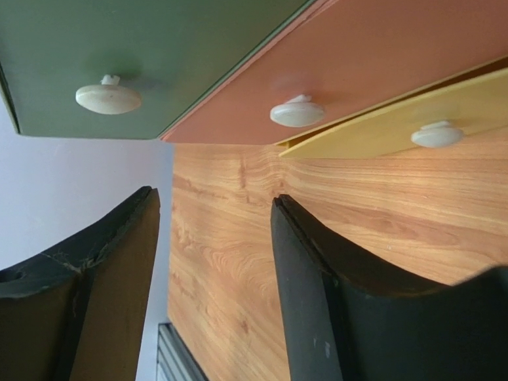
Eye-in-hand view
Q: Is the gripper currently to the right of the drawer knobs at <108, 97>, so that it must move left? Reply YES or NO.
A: YES
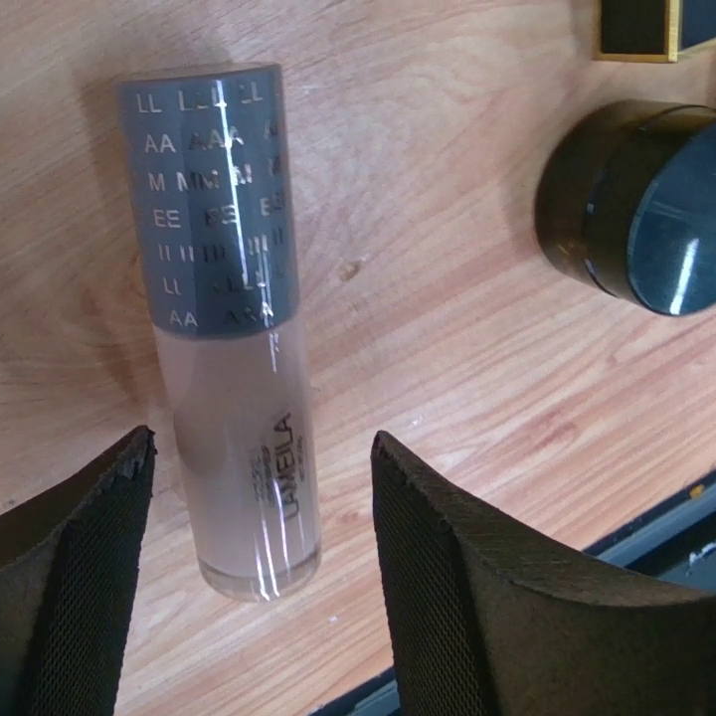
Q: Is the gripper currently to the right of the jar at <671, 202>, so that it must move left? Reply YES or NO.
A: NO
